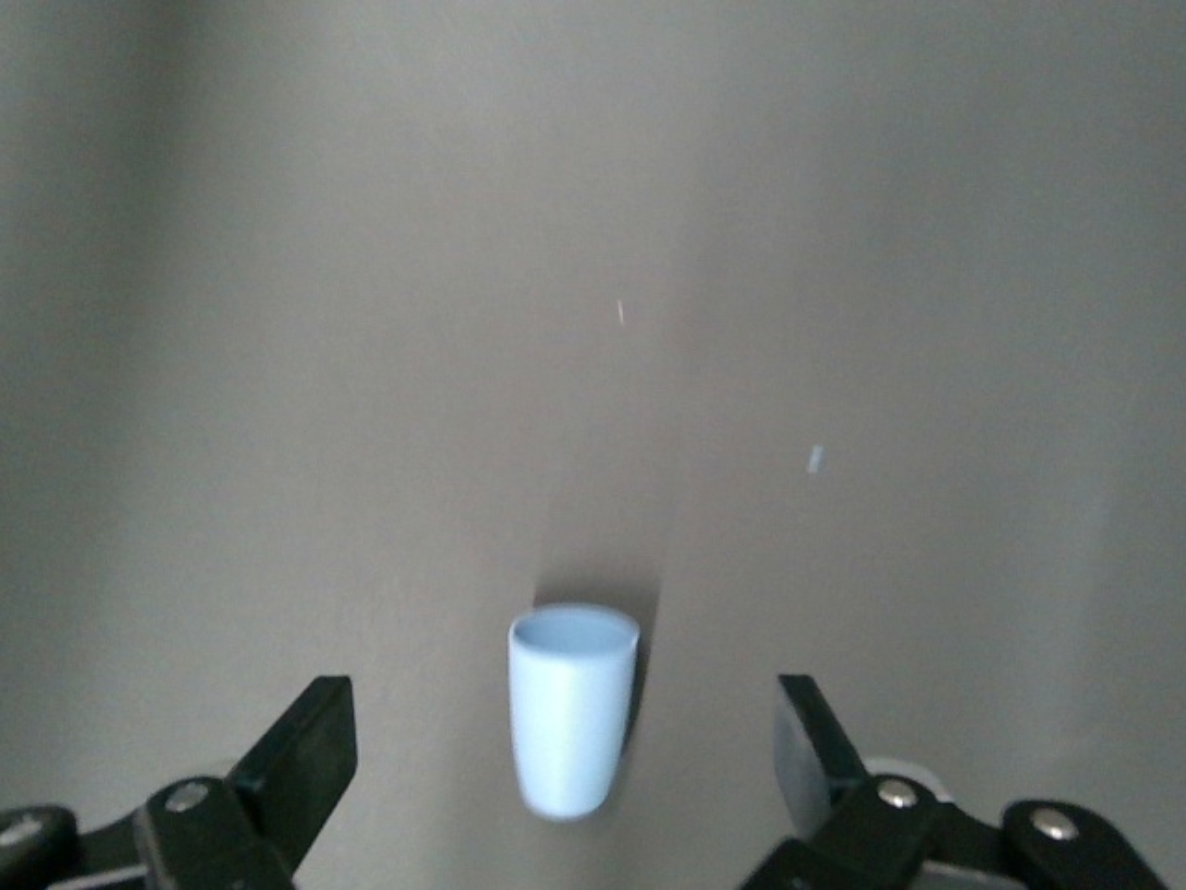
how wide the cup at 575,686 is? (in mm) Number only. 68
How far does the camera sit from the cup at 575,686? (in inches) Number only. 16
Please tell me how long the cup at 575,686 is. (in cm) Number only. 13
